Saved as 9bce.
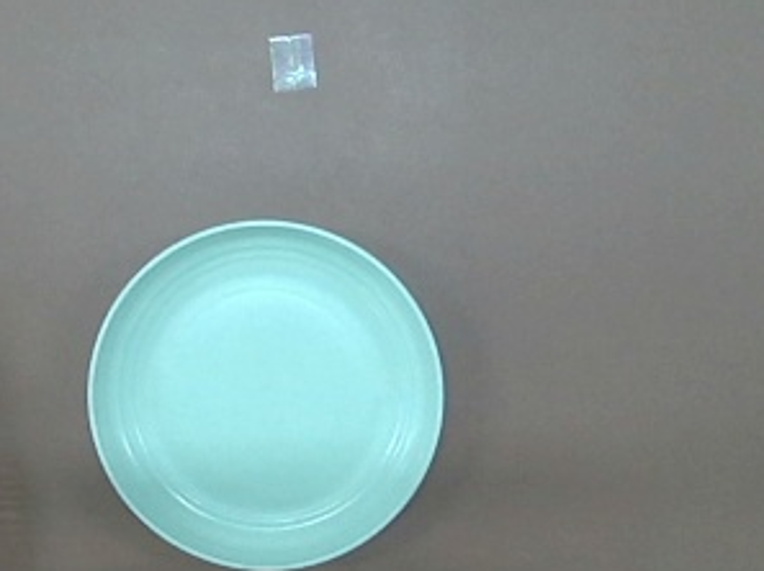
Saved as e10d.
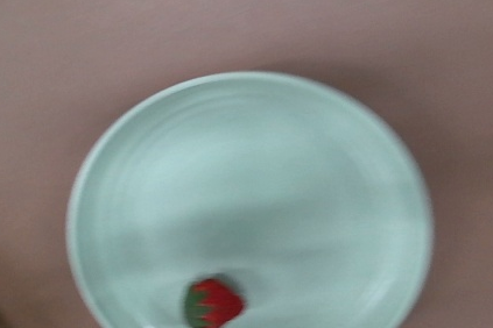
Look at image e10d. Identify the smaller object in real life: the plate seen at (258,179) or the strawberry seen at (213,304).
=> strawberry
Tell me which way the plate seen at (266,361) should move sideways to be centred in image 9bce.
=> right
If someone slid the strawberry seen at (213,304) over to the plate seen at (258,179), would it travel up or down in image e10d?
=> up
